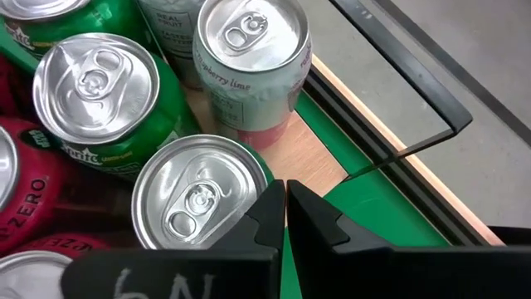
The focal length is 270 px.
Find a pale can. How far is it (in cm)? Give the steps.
Location: (248, 50)
Opposite edges: (199, 74), (307, 74)
Apparent size = 307 − 199 = 108 px
True size ≈ 5.5 cm
Depth = focal length × true size / apparent size = 270 × 5.5 / 108 = 13.8 cm
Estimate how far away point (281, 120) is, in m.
0.18
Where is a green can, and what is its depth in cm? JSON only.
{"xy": [195, 199], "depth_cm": 10.7}
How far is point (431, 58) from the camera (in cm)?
136.1
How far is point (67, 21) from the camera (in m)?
0.13
